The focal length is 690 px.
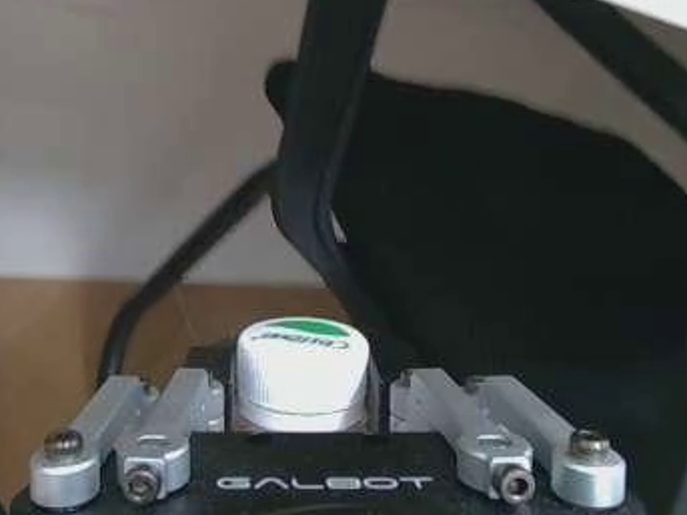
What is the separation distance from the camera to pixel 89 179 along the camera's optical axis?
674 millimetres

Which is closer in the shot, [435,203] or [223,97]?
[435,203]

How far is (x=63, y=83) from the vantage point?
0.583m

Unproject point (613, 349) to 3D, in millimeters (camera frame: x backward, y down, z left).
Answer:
(-409, 48, -147)

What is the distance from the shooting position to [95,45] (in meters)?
0.566

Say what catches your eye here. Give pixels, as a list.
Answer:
- white-capped bottle (303, 375)

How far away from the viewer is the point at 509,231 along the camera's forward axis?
44.5cm

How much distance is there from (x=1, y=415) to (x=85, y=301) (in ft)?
0.525

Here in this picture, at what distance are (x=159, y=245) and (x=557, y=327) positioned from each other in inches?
19.88

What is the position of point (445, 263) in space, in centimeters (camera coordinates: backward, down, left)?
(-39.8, 0.2, -5.5)

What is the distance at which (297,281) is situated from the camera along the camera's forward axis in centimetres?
92.8

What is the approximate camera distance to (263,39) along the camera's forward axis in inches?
24.58

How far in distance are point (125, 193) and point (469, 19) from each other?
39.5 cm

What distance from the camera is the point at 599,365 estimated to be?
0.395 meters

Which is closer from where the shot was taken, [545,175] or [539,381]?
[539,381]

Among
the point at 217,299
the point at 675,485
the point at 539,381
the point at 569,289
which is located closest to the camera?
the point at 675,485

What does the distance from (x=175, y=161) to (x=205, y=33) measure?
0.153 metres

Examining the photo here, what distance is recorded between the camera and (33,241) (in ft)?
2.323
